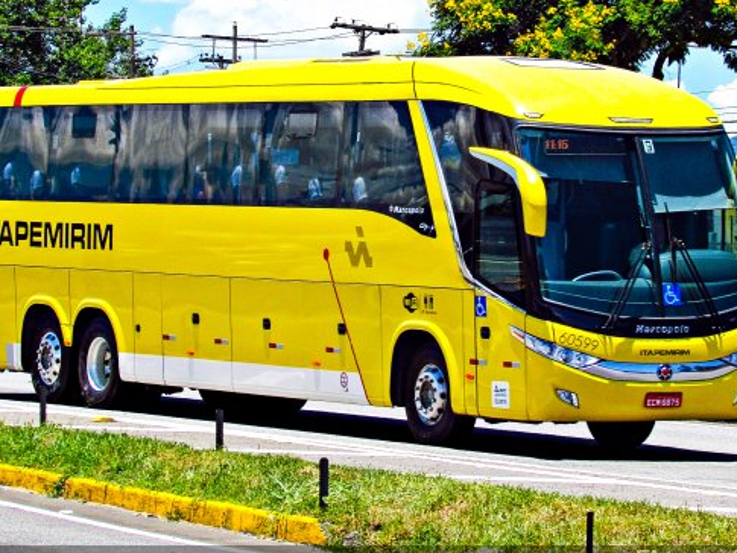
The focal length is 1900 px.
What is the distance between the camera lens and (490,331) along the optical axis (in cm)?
1888

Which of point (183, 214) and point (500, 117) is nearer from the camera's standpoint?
point (500, 117)

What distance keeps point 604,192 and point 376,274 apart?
9.28 ft

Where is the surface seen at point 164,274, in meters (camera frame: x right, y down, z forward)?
(-2.49, -0.03, 23.29)

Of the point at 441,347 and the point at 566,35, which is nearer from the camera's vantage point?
the point at 441,347

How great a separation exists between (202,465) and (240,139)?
7.27 metres

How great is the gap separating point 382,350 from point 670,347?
3.28 metres

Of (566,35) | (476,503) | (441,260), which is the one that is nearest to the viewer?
(476,503)

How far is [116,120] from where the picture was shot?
79.2ft

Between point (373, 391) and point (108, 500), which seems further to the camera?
point (373, 391)

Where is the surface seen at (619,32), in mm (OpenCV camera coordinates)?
(6091, -5925, 46212)

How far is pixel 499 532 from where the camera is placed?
1245cm

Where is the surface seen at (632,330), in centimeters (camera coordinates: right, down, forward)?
(256, 52, 1843)

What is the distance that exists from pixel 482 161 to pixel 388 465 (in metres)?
3.33

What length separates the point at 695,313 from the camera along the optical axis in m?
18.8

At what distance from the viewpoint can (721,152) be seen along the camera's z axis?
19497 mm

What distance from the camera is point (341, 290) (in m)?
20.8

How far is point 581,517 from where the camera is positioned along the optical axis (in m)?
12.9

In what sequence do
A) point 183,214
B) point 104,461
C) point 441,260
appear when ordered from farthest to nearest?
1. point 183,214
2. point 441,260
3. point 104,461

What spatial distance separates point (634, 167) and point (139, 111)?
7.45 meters

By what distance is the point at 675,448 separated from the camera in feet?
68.1

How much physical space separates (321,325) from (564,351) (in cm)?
363

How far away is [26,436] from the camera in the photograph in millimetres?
17664
